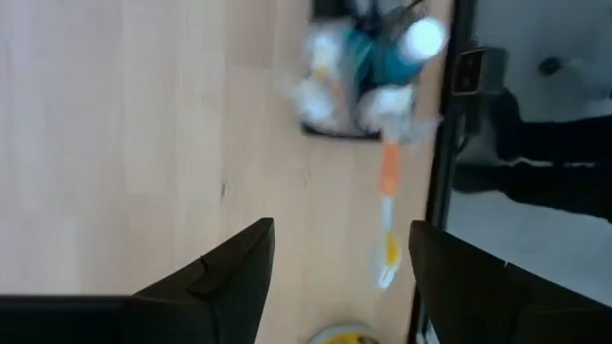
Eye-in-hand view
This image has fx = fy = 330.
For this image, determine the depth of point (241, 249).
A) 29 mm
B) 80 mm
C) 48 mm
B)

Report the depth value at point (477, 28).
A) 360 mm
B) 573 mm
A)

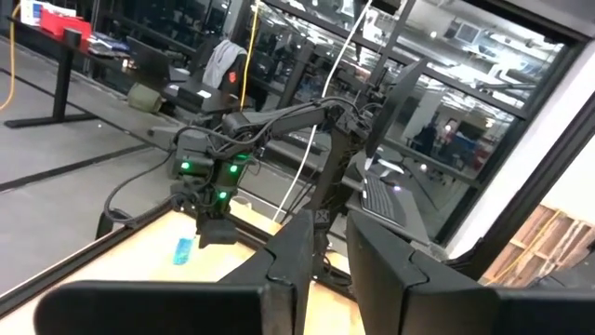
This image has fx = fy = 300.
For this image, determine the depth of point (197, 133).
A) 517 mm
B) 1537 mm
C) 891 mm
A)

Report the depth value at point (244, 140).
A) 543 mm
B) 2387 mm
C) 1138 mm
D) 5006 mm
A)

